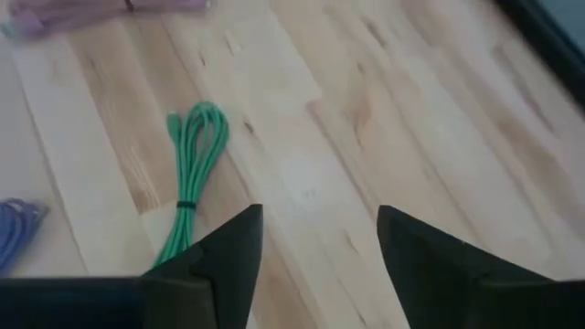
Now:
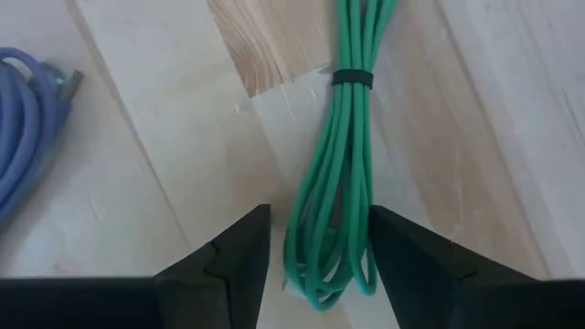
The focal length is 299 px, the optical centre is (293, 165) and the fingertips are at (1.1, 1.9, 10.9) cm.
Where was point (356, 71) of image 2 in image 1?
[187, 202]
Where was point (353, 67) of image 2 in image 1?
[187, 199]
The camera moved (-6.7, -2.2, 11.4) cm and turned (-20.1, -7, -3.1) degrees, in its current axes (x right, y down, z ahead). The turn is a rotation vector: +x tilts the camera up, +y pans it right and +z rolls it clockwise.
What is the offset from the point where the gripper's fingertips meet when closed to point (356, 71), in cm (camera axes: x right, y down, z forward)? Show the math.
In image 1: (187, 202)
Lens distortion: small
Without the rotation = (187, 202) rotated by (20.1, 7, 3.1) degrees = (226, 91)
Disparity in x = 226 - 356 = -130 px
Pixels from centre = 226 - 293 = -67 px
Depth = (focal length * move right - pixels from centre * move ahead) / disparity = (299 * (-6.7) - (-67) * 11.4) / (-130) = (-2003.3 - (-763.8)) / (-130) = -1239.5 / (-130) = 9.5 cm
Right of the camera = (x - centre x) * depth / focal length = (356 - 293) * 9.5 / 299 = 2.0 cm
Down from the camera = (y - centre y) * depth / focal length = (71 - 165) * 9.5 / 299 = -3.0 cm
Offset = (right, down, depth) - fingertips = (2.0, -3.0, 9.5) - (1.1, 1.9, 10.9) = (0.9, -4.9, -1.4) cm
Would the fingertips close on that exact spot? no
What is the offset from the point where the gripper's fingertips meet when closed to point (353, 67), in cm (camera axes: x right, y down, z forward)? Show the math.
In image 1: (187, 199)
Lens distortion: small
Without the rotation = (187, 199) rotated by (20.1, 7, 3.1) degrees = (226, 88)
Disparity in x = 226 - 353 = -127 px
Pixels from centre = 226 - 293 = -67 px
Depth = (focal length * move right - pixels from centre * move ahead) / disparity = (299 * (-6.7) - (-67) * 11.4) / (-127) = (-2003.3 - (-763.8)) / (-127) = -1239.5 / (-127) = 9.8 cm
Right of the camera = (x - centre x) * depth / focal length = (353 - 293) * 9.8 / 299 = 2.0 cm
Down from the camera = (y - centre y) * depth / focal length = (67 - 165) * 9.8 / 299 = -3.2 cm
Offset = (right, down, depth) - fingertips = (2.0, -3.2, 9.8) - (1.1, 1.9, 10.9) = (0.9, -5.1, -1.1) cm
Would the fingertips close on that exact spot? no
